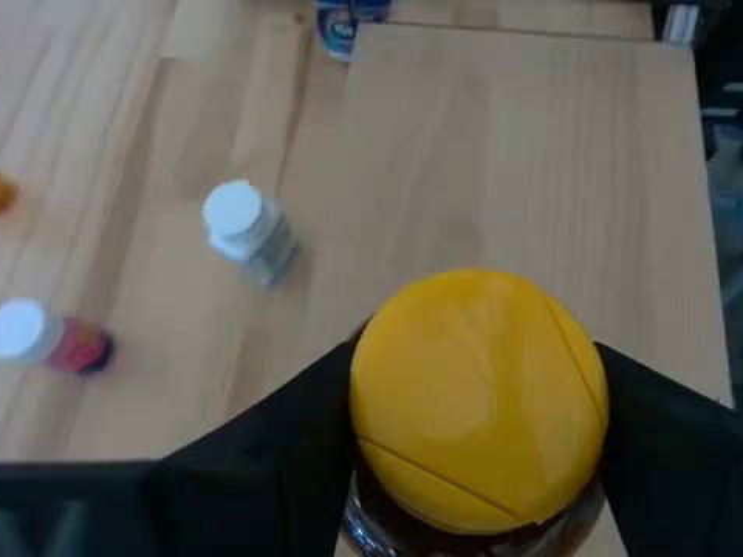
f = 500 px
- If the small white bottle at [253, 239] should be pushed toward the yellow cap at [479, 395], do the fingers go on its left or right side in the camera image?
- Left
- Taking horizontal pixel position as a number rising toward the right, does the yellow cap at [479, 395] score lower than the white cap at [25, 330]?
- No
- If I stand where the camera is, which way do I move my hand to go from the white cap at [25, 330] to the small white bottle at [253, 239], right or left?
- Right
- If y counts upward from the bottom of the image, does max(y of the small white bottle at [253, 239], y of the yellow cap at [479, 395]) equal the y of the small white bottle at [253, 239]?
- Yes
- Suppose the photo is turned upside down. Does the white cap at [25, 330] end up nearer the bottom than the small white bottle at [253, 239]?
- No
